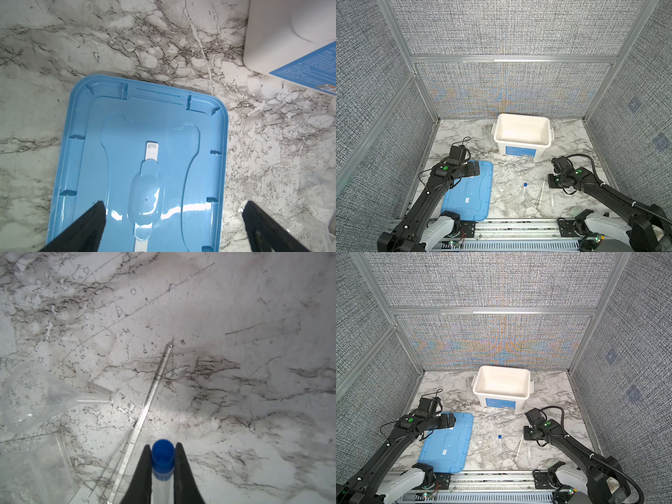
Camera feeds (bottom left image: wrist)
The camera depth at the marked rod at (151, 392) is 146 mm.
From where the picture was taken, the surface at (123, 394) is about 150 mm away.
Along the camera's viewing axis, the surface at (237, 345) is 129 mm out.
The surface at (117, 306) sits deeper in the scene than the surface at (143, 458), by 55 mm.
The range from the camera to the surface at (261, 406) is 136 mm.
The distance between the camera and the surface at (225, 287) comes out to 122 mm.
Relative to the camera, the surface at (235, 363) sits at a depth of 132 mm.
